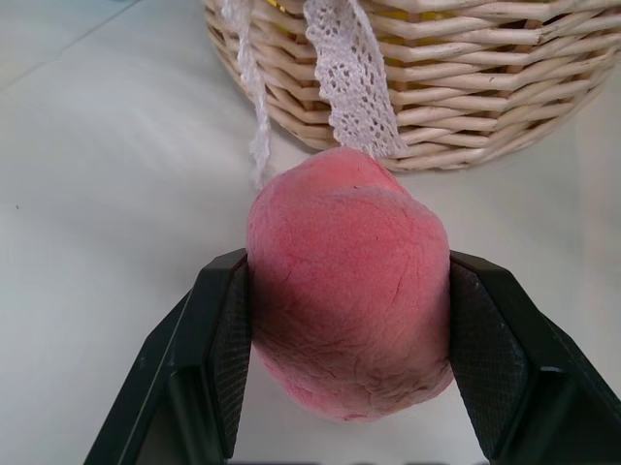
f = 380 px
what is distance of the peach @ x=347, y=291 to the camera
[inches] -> It's roughly 2.9 in from the lens.
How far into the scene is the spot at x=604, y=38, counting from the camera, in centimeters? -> It's roughly 12.5 cm from the lens.
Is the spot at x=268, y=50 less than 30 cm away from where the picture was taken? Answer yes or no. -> yes
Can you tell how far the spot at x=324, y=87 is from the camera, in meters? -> Maybe 0.135 m.
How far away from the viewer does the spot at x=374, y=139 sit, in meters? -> 0.144 m, roughly.
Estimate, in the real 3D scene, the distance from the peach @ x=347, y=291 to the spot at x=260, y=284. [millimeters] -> I get 20 mm.
